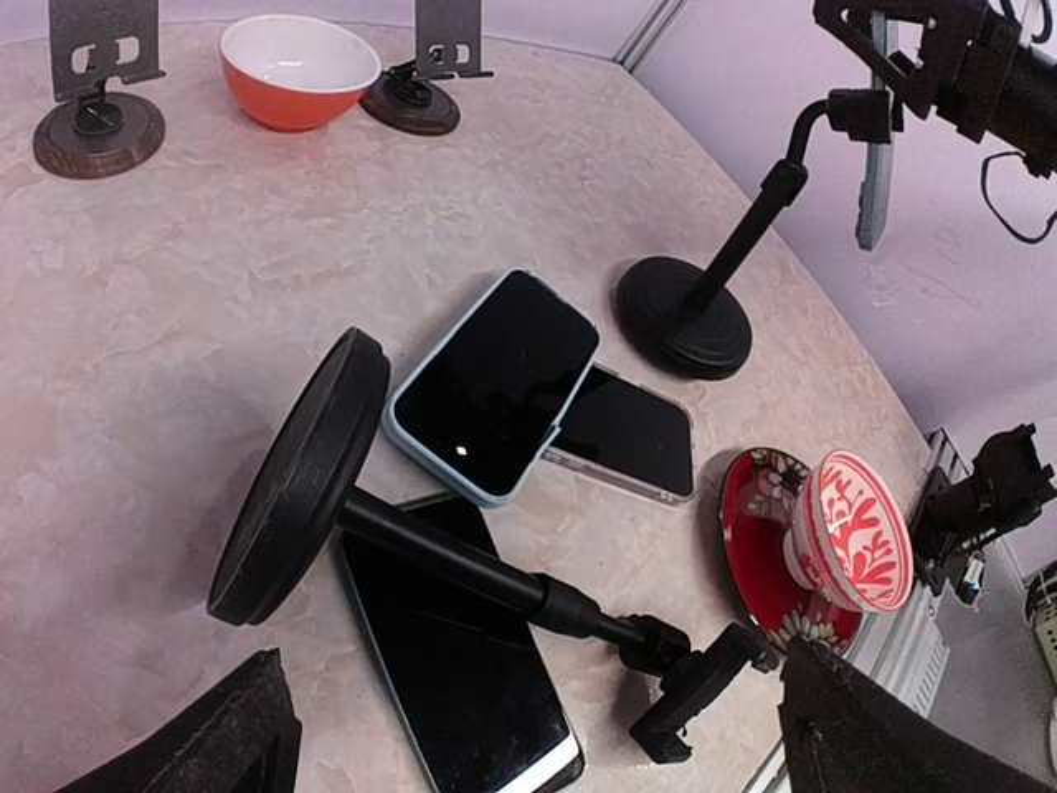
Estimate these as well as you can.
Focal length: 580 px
<question>With the gripper opened to 9 centimetres, will the dark phone located at column 483, row 405 fit between the fingers?</question>
<answer>Yes.</answer>
<question>Depth-wise, which is further back, the orange bowl located at column 299, row 73 or the phone stand located at column 306, row 496?</question>
<answer>The orange bowl.</answer>
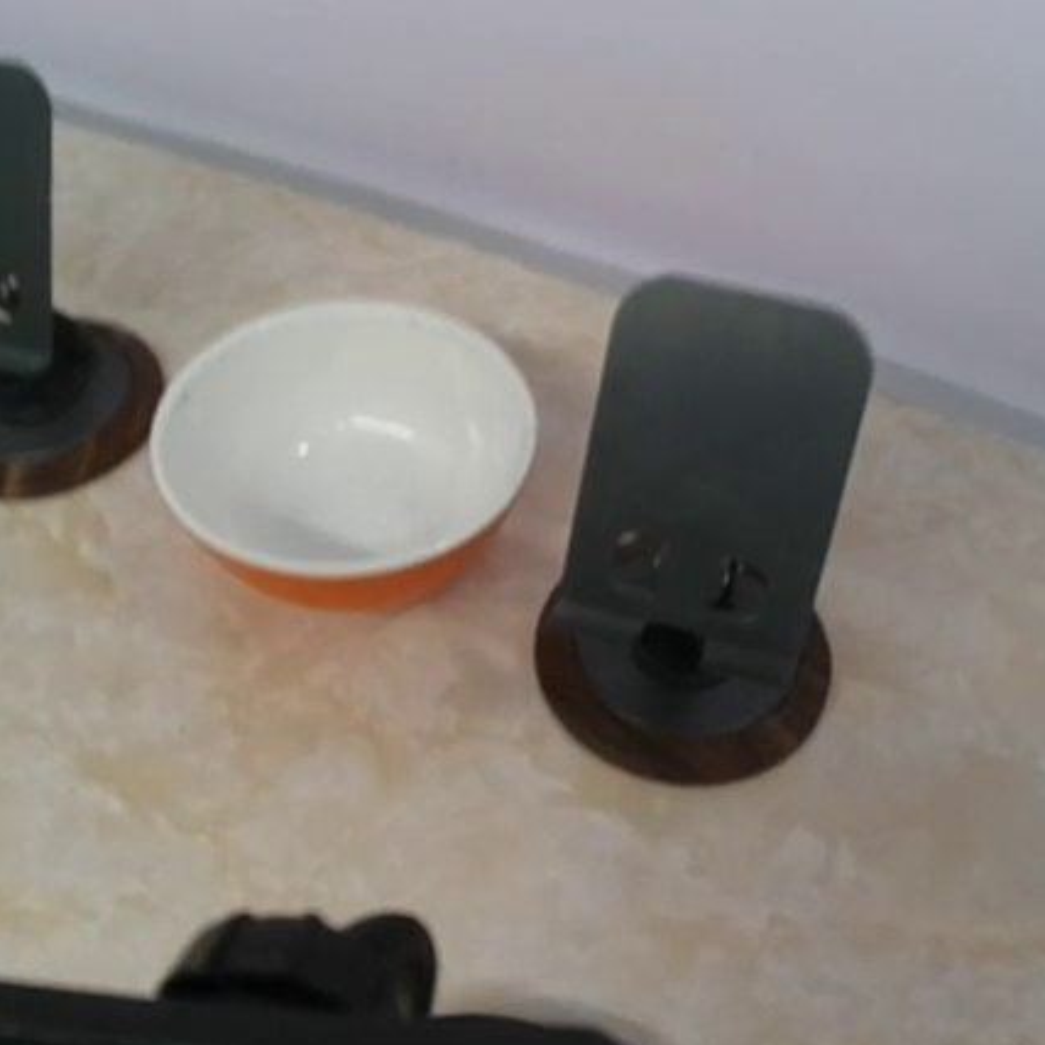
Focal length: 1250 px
<question>With the gripper opened to 20 centimetres, will the orange-and-white bowl located at column 341, row 446 fit between the fingers?</question>
<answer>Yes.</answer>
